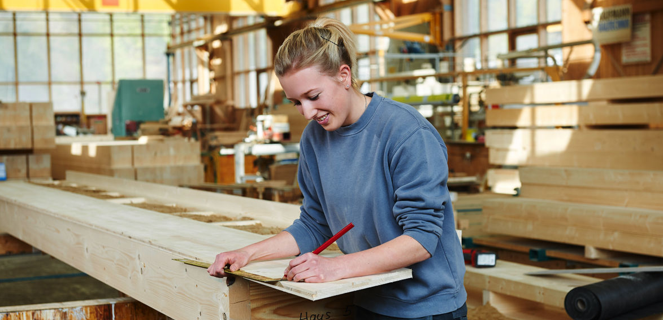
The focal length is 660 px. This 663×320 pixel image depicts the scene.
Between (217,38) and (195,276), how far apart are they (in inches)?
748

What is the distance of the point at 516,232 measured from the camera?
4923 millimetres

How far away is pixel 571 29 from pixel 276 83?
1038cm

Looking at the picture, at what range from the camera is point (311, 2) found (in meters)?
18.6

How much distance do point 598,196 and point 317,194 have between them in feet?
10.5

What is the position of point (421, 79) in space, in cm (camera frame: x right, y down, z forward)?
(172, -154, 1267)

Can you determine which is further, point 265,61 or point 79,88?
point 79,88

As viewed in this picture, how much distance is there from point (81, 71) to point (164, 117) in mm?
15164

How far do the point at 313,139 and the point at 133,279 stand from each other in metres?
1.05

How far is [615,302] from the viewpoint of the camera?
2.90m

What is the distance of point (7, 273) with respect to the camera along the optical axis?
30.3 feet

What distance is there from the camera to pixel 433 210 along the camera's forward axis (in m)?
1.63

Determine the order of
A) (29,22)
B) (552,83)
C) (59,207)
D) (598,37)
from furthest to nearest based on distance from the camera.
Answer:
(29,22) > (598,37) > (552,83) > (59,207)

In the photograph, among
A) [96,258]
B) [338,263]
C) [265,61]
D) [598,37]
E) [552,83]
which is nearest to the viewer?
[338,263]

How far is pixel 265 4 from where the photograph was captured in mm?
13489

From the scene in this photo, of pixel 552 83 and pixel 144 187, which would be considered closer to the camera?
pixel 144 187

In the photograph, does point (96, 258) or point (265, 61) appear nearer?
point (96, 258)

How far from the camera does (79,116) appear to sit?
24.2m

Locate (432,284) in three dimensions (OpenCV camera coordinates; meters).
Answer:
(0.26, 0.32, 1.73)

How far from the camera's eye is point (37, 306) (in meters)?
2.82

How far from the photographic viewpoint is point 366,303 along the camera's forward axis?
186 centimetres

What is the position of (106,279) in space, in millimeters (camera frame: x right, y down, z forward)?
(-943, 502, 2783)

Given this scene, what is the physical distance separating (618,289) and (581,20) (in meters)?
6.41
